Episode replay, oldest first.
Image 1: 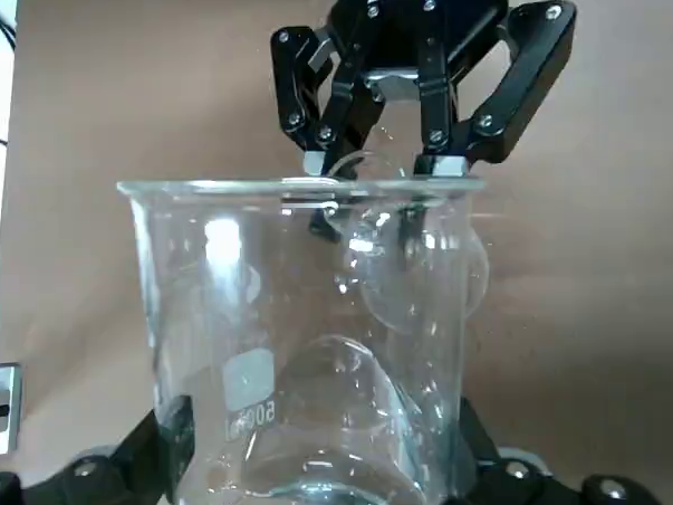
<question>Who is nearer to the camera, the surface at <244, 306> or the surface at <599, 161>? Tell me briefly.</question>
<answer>Pretty sure it's the surface at <244, 306>.</answer>
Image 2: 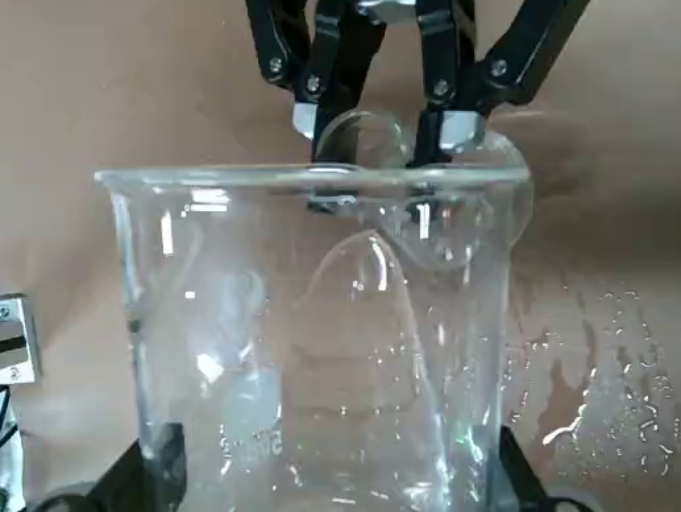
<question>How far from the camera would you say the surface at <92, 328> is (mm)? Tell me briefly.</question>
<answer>470 mm from the camera.</answer>
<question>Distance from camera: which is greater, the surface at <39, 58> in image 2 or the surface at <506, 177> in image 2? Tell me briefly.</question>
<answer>It's the surface at <39, 58> in image 2.</answer>
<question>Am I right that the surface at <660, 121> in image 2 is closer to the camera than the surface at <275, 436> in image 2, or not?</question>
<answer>No</answer>
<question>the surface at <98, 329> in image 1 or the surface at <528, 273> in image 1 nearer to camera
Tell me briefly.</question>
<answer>The closer one is the surface at <528, 273> in image 1.</answer>
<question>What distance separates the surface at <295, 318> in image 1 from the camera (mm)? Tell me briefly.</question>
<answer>It's roughly 207 mm from the lens.</answer>
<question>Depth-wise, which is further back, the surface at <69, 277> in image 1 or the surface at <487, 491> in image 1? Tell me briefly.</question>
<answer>My answer is the surface at <69, 277> in image 1.</answer>
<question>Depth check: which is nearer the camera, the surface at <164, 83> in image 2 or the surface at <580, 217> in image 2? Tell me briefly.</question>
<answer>The surface at <580, 217> in image 2 sits closer.</answer>
